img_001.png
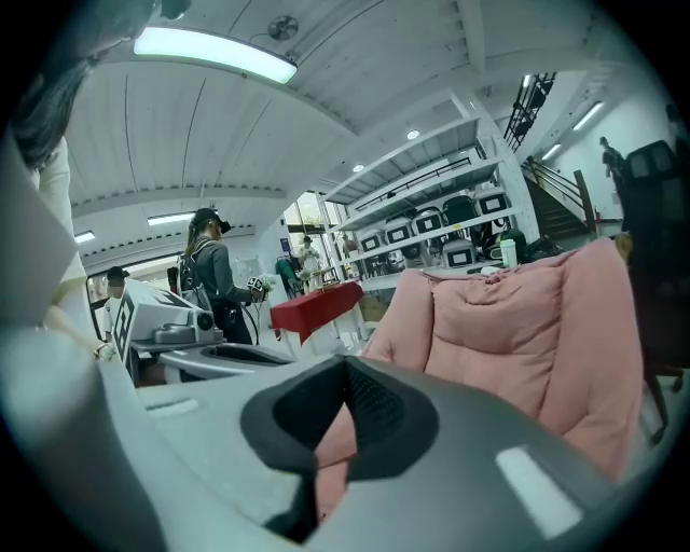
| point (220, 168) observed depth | 1.8 meters |
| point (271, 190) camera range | 3.0 meters |
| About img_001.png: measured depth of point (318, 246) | 5.2 meters |
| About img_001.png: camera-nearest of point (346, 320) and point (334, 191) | point (334, 191) |
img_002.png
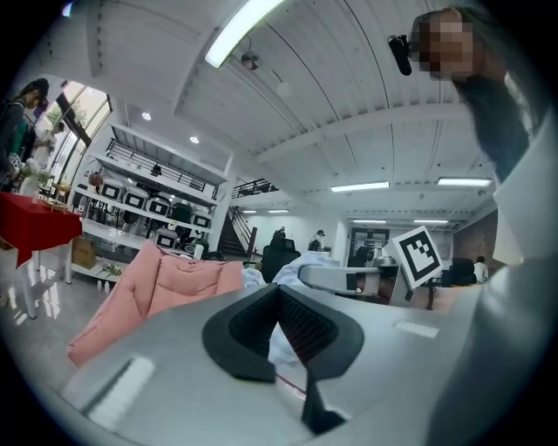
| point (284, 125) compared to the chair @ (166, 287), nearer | the chair @ (166, 287) |
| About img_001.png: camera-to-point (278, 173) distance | 2.6 meters |
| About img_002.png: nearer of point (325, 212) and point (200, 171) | point (200, 171) |
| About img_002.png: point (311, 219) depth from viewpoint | 5.0 meters |
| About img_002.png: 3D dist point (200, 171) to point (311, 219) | 4.1 meters |
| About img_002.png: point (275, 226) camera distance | 5.4 meters |
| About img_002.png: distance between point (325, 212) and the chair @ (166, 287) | 5.0 meters |
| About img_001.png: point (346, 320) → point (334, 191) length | 1.8 meters |
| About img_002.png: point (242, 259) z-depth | 5.2 meters |
